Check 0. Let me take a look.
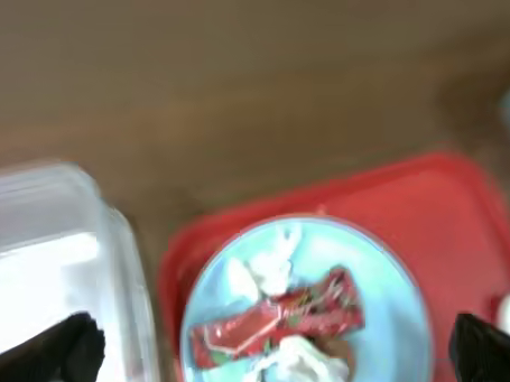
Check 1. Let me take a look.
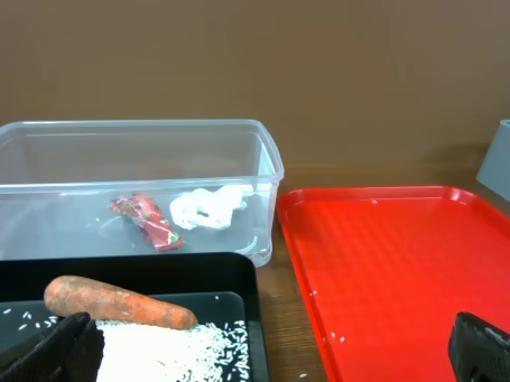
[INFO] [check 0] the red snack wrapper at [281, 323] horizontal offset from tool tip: right by 0.005 metres
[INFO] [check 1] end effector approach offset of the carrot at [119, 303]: 0.160 metres
